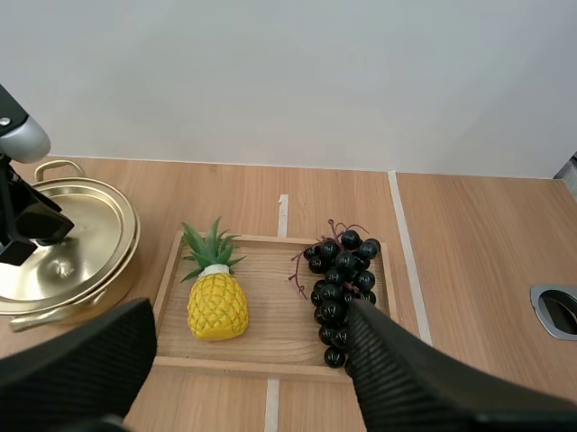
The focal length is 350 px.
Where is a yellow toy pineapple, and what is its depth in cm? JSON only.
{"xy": [217, 301], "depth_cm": 33.1}
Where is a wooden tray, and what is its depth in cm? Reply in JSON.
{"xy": [279, 346], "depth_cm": 36.5}
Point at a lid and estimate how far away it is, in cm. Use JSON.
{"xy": [60, 272], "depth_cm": 33.8}
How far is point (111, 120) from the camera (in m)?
0.483
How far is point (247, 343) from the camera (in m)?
0.365
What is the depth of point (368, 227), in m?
0.473
